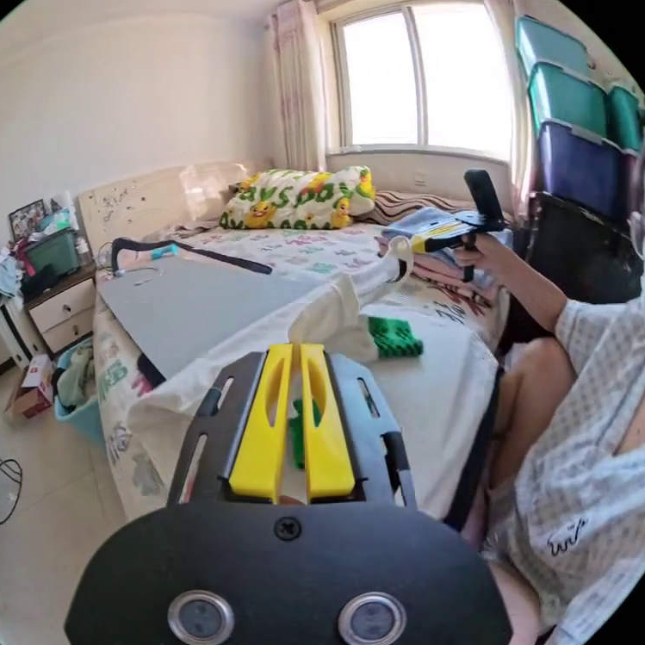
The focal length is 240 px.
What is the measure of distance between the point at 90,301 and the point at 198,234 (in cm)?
119.3

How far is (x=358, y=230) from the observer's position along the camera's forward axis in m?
1.739

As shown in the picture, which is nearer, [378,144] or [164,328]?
[164,328]

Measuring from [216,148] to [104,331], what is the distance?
9.317ft

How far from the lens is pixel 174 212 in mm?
2210

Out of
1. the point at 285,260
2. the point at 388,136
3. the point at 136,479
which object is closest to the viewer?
the point at 136,479

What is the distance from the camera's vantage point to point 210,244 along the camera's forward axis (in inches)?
64.45

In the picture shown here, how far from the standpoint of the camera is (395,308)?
67.7 cm

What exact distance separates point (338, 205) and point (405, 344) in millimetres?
1514

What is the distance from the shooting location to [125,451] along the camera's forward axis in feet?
0.995

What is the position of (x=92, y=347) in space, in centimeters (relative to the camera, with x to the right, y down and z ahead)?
(-120.3, 11.3, 89.3)

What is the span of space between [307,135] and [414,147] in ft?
3.902

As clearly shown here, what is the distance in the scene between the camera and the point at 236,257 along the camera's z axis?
1.279 metres

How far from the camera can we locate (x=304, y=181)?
1929 millimetres

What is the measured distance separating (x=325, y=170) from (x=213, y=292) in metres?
2.372

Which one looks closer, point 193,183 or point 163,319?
point 163,319

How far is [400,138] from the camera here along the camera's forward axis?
2.112 m

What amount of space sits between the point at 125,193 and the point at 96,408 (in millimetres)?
2333

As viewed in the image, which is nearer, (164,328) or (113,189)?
(164,328)

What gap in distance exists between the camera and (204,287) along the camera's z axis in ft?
2.930

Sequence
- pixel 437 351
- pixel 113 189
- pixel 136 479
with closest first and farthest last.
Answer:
pixel 136 479 < pixel 437 351 < pixel 113 189

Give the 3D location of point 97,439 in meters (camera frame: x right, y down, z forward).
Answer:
(-1.031, 0.536, 0.713)

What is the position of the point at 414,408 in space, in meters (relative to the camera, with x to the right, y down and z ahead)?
(0.158, 0.141, 0.377)
